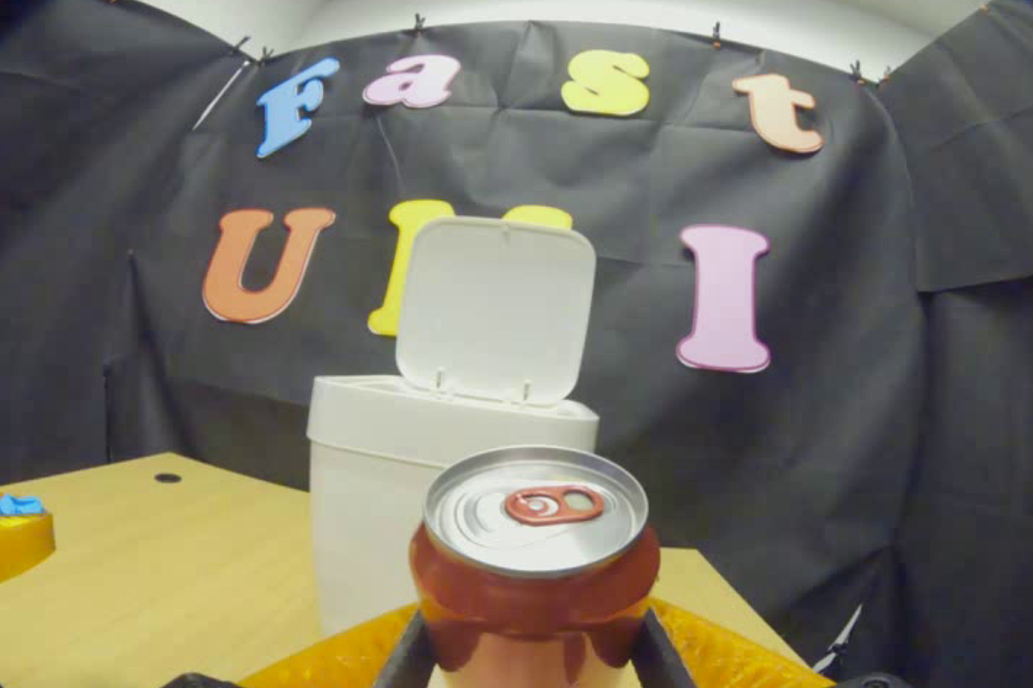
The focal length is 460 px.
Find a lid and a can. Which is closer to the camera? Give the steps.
Lid: at (498, 274), depth ≈ 45.5 cm
Can: at (530, 543), depth ≈ 10.0 cm
Depths: 10.0 < 45.5
Closer: can
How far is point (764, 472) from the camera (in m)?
0.76
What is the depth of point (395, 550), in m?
0.30
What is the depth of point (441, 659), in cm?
11.6
